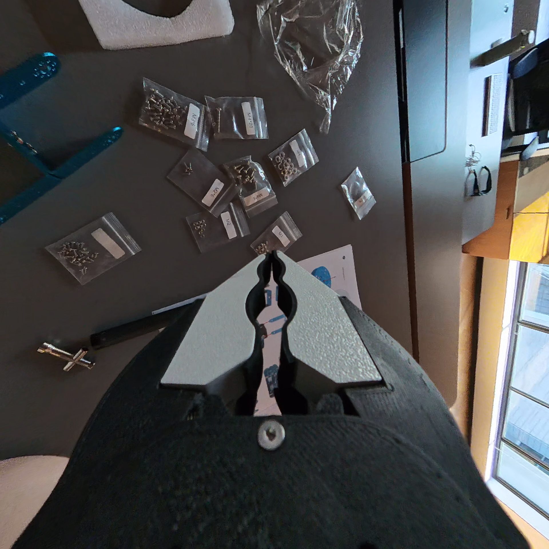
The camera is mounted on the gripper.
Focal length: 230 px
Query: How far off is the metal cross wrench seen at (68, 355) from whoever took this picture, in mm? Use a full sentence.
Result: The metal cross wrench seen at (68, 355) is at a depth of 218 millimeters.
Query: Which of the printed sheet seen at (335, 273) and pixel (524, 244) is at the front, depth-wise? Use a full sentence.
Result: Between the printed sheet seen at (335, 273) and pixel (524, 244), the one closer to the camera is the printed sheet seen at (335, 273).
Query: What's the depth to pixel (523, 111), in mm? Tell me briefly.
Result: The range from the camera to pixel (523, 111) is 1708 millimeters.
Query: Depth to pixel (543, 475), please. I need it in mm. Tell me briefly.
Result: Pixel (543, 475) has a depth from the camera of 3568 millimeters.
